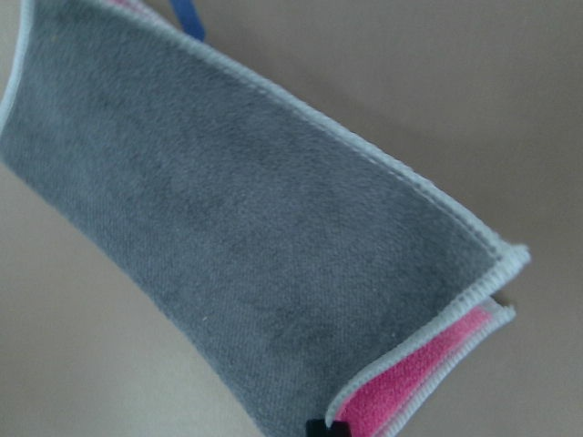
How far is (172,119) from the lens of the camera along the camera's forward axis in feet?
0.656

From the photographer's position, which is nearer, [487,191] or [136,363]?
[487,191]

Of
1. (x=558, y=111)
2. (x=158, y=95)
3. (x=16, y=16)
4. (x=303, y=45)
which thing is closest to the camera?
(x=558, y=111)

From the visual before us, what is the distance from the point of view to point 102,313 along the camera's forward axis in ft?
0.851

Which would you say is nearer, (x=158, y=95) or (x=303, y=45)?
(x=303, y=45)

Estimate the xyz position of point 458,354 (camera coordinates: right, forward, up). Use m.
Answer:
(0.074, 0.185, -0.061)

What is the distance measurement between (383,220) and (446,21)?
81 millimetres

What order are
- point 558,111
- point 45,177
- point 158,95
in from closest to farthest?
point 558,111, point 158,95, point 45,177

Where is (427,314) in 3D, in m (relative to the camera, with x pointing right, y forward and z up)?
(0.055, 0.170, -0.039)

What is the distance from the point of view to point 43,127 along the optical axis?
233 mm

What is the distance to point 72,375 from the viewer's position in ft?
0.934

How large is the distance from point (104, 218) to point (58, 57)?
8.6cm

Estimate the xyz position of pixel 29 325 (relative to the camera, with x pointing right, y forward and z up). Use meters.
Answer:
(-0.178, 0.285, -0.074)

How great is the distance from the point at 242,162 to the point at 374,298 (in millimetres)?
84

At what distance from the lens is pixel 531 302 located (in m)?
0.179

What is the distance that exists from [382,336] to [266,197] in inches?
3.11

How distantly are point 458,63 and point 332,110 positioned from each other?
0.052 meters

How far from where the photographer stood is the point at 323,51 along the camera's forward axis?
0.177 metres

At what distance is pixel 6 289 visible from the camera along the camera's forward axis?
0.283m

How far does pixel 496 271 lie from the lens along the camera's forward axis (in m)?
0.158

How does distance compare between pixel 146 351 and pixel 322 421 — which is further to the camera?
pixel 146 351

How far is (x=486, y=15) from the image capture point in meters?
0.156

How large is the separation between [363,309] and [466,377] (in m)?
0.064
